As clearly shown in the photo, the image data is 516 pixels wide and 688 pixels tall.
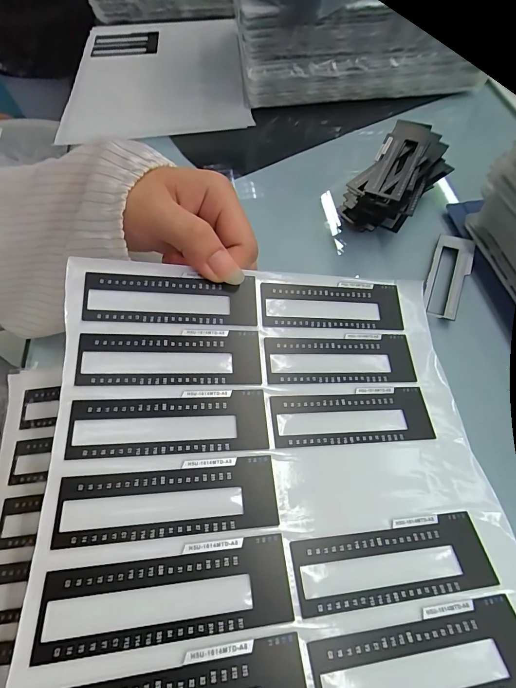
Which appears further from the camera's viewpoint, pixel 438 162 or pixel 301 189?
pixel 301 189

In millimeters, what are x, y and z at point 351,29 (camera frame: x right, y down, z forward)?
(88, -298, 344)

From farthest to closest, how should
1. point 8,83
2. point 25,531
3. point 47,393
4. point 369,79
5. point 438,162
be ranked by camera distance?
point 8,83 > point 369,79 > point 438,162 > point 47,393 > point 25,531

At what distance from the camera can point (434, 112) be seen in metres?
0.42

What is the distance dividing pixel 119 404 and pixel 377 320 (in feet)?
0.48

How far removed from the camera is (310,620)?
0.14 meters

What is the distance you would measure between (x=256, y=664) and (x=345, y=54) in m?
0.48

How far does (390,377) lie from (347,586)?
105 millimetres

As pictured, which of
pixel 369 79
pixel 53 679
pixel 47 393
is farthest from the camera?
pixel 369 79

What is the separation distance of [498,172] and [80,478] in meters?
0.34

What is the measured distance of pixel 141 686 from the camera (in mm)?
115

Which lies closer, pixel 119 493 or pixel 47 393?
pixel 119 493

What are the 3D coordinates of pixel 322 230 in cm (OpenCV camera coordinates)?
(10.7, -18.7, 59.9)

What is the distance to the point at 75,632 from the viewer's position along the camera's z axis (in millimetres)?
121

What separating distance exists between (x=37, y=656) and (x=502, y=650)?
16.5cm

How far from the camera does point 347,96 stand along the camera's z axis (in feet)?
1.31

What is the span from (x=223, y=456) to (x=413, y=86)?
0.45 m

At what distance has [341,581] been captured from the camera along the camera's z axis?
5.67 inches

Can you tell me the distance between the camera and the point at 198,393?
0.17 meters

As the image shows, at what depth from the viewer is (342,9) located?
0.32 m

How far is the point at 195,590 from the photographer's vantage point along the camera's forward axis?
0.440 feet

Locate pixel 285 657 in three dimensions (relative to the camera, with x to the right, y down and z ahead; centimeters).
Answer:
(1.0, 10.9, 12.6)

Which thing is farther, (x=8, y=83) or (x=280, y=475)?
(x=8, y=83)
